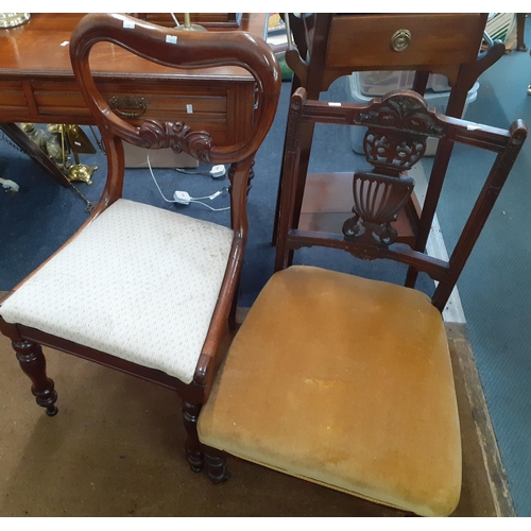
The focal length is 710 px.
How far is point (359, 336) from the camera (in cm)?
142.0
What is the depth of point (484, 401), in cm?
175.7
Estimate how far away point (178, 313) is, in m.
1.385
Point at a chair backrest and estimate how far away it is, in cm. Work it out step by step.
Pixel: (390, 182)
Opposite edges: (281, 190), (511, 167)
Span in pixels = √((511 − 281)² + (190 − 167)²) = 231 px
True span ≈ 44.0 cm
Depth = focal length × true span / span in pixels = 710 × 44.0 / 231 = 135.2 cm
